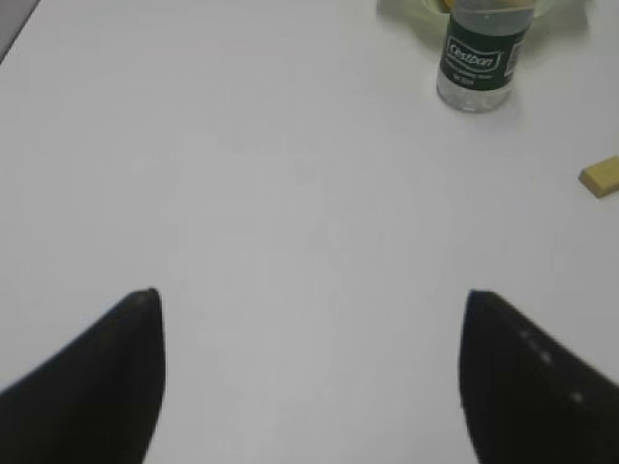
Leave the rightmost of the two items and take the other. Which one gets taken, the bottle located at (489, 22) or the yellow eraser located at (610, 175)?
the bottle
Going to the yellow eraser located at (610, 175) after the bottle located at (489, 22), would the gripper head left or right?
right
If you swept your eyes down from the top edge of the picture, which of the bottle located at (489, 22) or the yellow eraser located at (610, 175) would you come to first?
the bottle
